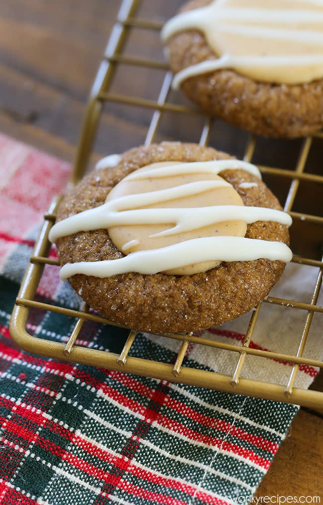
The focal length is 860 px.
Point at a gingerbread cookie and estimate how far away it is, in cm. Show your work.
Position in the image: (173, 237)
Opposite edges: (51, 239), (288, 235)
Span in pixels = √((288 − 51)² + (239 − 235)²) = 237 px
True span ≈ 6.9 cm
Distance = focal length × true span ÷ span in pixels = 860 × 6.9 ÷ 237 = 25.0 cm
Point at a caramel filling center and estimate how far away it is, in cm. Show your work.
Position in the image: (190, 201)
Opposite edges: (108, 228), (243, 205)
Span in pixels = √((243 − 108)² + (228 − 205)²) = 137 px
True span ≈ 4.0 cm
Distance = focal length × true span ÷ span in pixels = 860 × 4.0 ÷ 137 = 25.1 cm
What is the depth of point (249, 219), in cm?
25.0
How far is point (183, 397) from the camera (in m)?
0.256
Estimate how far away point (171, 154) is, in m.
0.268
